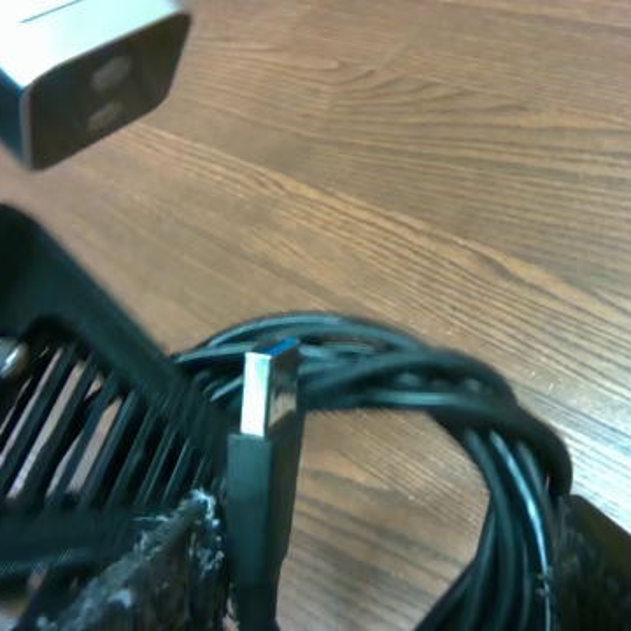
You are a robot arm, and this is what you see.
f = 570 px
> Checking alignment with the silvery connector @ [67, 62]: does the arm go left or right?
left
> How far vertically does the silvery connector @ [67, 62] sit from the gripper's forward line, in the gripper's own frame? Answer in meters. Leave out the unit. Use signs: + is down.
-0.070
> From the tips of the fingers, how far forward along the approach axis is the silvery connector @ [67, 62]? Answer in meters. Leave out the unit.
0.046
